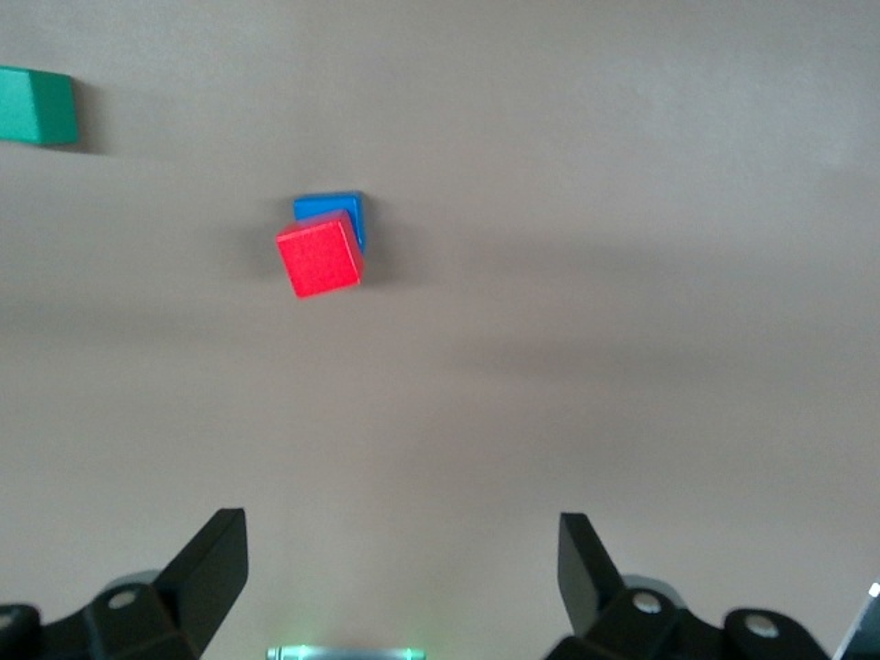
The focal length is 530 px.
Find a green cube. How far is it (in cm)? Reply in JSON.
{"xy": [37, 106], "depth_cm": 37.6}
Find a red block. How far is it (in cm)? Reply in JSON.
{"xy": [318, 256], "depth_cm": 38.2}
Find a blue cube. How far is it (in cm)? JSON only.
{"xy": [334, 211], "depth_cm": 41.1}
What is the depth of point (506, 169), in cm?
46.2
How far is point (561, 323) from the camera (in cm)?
51.8
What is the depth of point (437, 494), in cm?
57.7
